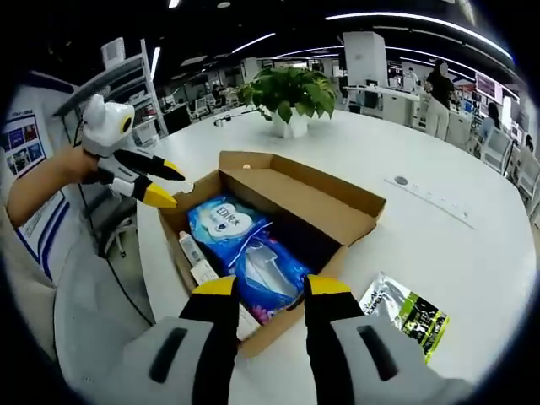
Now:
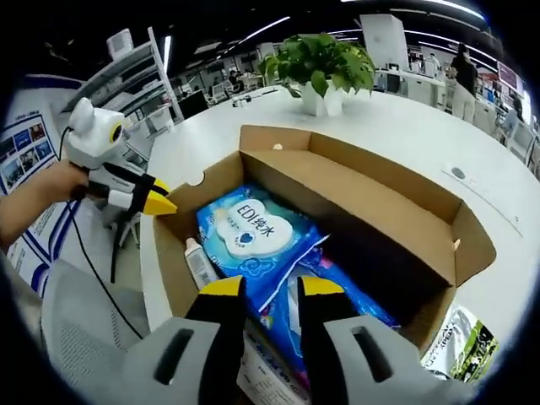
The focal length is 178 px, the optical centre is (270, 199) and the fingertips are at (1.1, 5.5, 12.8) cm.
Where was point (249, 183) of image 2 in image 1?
[225, 192]
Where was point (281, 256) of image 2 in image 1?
[243, 236]
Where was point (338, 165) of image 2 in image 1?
[291, 179]
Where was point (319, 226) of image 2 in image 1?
[267, 218]
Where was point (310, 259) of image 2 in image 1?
[260, 237]
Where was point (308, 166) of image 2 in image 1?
[265, 181]
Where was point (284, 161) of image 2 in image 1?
[251, 178]
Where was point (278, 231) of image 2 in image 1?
[243, 222]
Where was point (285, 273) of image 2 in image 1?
[244, 244]
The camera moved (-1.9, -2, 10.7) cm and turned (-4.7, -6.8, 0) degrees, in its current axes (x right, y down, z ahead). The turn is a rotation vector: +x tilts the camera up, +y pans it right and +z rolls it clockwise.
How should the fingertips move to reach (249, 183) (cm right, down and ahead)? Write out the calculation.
Match in image 1: (225, 192)
Lens distortion: small
Without the rotation = (225, 192) rotated by (4.7, 6.8, 0) degrees = (247, 178)
Shift in y = 178 - 183 = -5 px, too small to triangulate
Estimated depth ≈ 26.5 cm
Right of the camera = (x - centre x) * depth / focal length = (249 - 270) * 26.5 / 178 = -3.1 cm
Down from the camera = (y - centre y) * depth / focal length = (183 - 199) * 26.5 / 178 = -2.4 cm
From the fingertips = (right, down, depth) - fingertips = (-3.1, -2.4, 26.5) - (1.1, 5.5, 12.8) = (-4.2, -7.9, 13.7) cm
Between the fingers? no
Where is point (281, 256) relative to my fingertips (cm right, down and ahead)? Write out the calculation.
Match in image 1: (243, 236)
Lens distortion: small
Without the rotation = (243, 236) rotated by (4.7, 6.8, 0) degrees = (265, 221)
Shift in y = 221 - 256 = -35 px
Pixels from centre = 221 - 199 = 22 px
Depth = (focal length * move down - pixels from centre * move ahead) / shift = (178 * (-2) - 22 * 10.7) / (-35) = (-356 - 235.4) / (-35) = -591.4 / (-35) = 16.9 cm
Right of the camera ≈ 1.0 cm
Down from the camera ≈ 5.6 cm
From the fingertips = (right, down, depth) - fingertips = (1.0, 5.6, 16.9) - (1.1, 5.5, 12.8) = (-0.1, 0.1, 4.1) cm
Between the fingers? no
